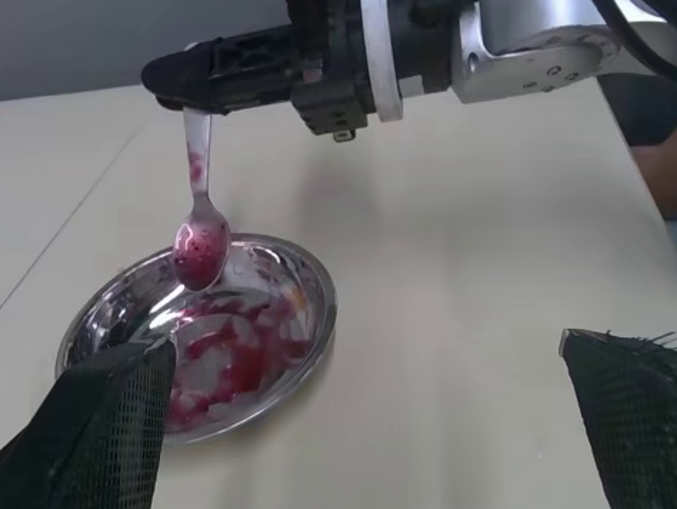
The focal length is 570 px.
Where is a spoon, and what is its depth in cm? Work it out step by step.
Pixel: (203, 236)
Edges: (197, 291), (211, 117)
Size in the image = sqrt((211 - 197)^2 + (291 - 117)^2) = 175 px
Physical size ≈ 8.7 cm
Depth = focal length * physical size / size in the image = 570 * 8.7 / 175 = 28.3 cm
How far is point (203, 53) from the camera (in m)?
0.25
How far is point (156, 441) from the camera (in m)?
0.09
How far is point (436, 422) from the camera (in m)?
0.24
